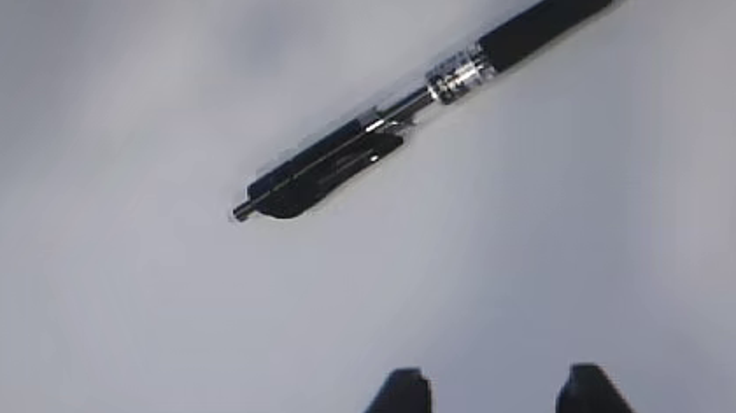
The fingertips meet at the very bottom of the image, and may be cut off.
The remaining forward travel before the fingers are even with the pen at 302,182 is 0.140 meters.
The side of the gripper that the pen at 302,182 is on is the left.
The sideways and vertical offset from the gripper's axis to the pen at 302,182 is 0.053 meters left and 0.025 meters down.
